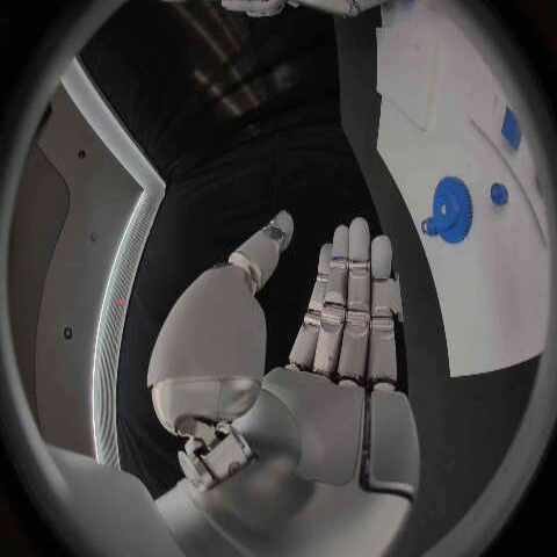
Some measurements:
Prompt: Nearer to camera: the surface at (202, 138), or the surface at (421, 254)?
Response: the surface at (421, 254)

Prompt: which is nearer, the surface at (182, 275) or the surface at (154, 156)
Response: The nearer one is the surface at (182, 275).

Prompt: Distance from camera: which is greater, the surface at (231, 138) or the surface at (363, 211)?
Response: The surface at (231, 138) is more distant.

